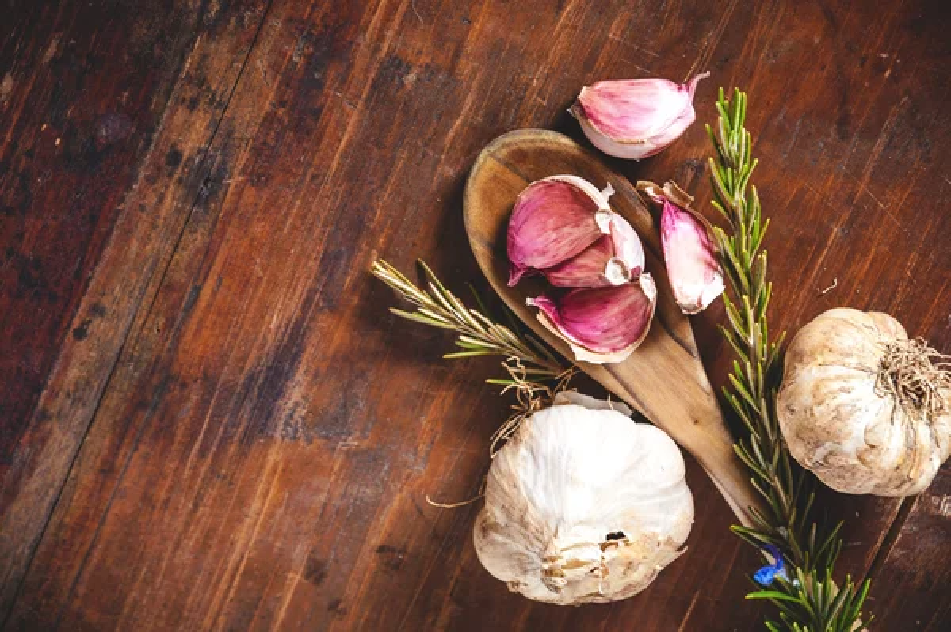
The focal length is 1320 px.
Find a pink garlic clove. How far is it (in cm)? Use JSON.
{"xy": [636, 114], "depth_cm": 33.9}
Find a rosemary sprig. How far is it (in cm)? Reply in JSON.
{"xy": [484, 341], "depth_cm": 35.0}
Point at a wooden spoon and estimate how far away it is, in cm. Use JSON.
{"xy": [669, 333], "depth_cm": 34.9}
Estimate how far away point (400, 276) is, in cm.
35.0
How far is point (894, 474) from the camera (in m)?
0.325
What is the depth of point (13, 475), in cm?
36.0
